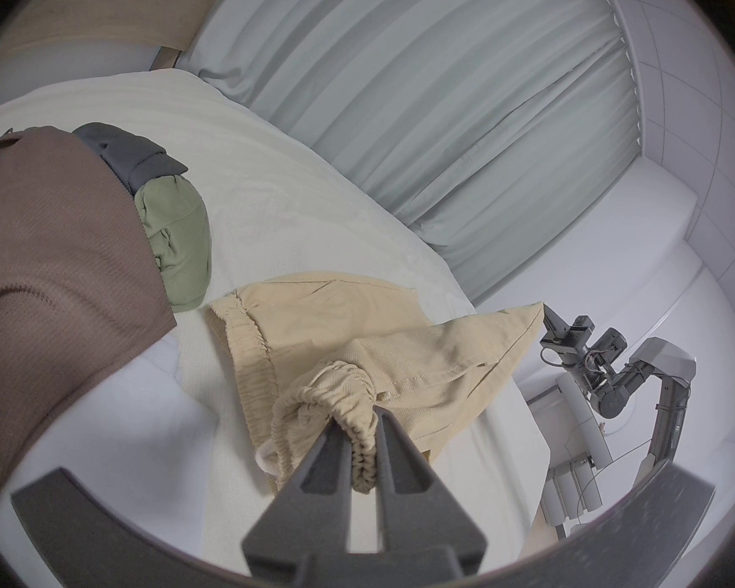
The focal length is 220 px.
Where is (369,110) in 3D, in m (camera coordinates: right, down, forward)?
(0.017, -0.855, 0.846)

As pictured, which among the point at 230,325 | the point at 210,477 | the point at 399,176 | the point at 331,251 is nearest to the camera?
the point at 210,477

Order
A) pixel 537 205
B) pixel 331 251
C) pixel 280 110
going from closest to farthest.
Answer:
pixel 331 251 < pixel 280 110 < pixel 537 205

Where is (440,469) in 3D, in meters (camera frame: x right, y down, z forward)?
(0.096, 0.225, 0.230)

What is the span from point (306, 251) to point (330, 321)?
15.6cm

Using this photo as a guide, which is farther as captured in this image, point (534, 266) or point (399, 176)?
point (534, 266)

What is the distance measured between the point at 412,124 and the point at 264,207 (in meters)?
1.005

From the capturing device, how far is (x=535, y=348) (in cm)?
173.7

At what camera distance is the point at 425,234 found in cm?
144.0

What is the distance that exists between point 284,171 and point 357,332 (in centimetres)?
46.1

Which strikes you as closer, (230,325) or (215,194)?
(230,325)

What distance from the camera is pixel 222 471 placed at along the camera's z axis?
0.100 meters

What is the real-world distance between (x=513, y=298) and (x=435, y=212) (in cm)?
125.8

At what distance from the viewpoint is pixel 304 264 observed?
30.8 centimetres

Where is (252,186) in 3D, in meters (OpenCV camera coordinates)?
(-0.199, -0.188, 0.332)

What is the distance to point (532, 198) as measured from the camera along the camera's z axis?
4.467ft

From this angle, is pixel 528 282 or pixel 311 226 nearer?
pixel 311 226

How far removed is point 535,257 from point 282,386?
95.50 inches

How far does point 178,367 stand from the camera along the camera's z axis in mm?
117

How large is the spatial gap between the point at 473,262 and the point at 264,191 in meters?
1.800

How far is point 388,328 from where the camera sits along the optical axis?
30.9cm

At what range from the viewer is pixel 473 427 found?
0.355m

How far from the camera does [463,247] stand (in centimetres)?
163.9
